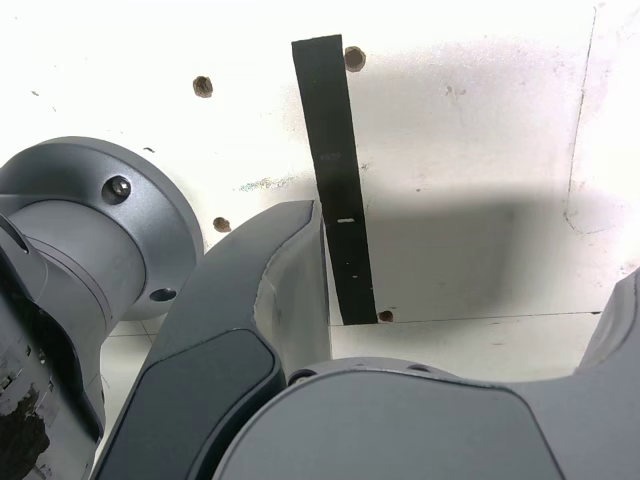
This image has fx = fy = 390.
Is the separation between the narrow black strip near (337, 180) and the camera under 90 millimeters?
No
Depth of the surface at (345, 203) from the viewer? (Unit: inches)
Maybe 7.4 inches.
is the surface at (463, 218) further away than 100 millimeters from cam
Yes
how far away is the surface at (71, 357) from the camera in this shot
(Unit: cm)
Depth: 14.0 centimeters.
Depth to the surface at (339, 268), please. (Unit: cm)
The camera is 20.7 centimeters from the surface at (339, 268).
